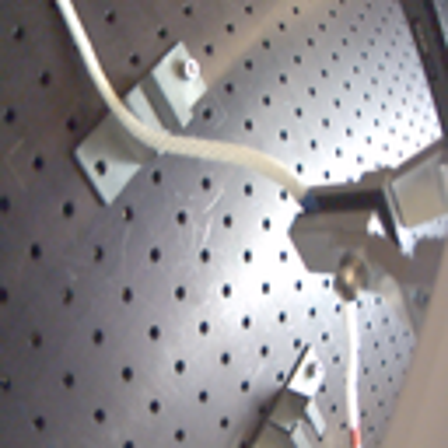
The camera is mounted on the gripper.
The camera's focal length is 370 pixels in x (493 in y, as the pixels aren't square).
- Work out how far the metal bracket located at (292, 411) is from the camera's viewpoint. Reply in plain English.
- The camera is separated from the metal bracket located at (292, 411) by 261 mm.
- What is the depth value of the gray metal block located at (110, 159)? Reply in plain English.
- Along the camera's viewing axis, the gray metal block located at (110, 159) is 191 mm out.
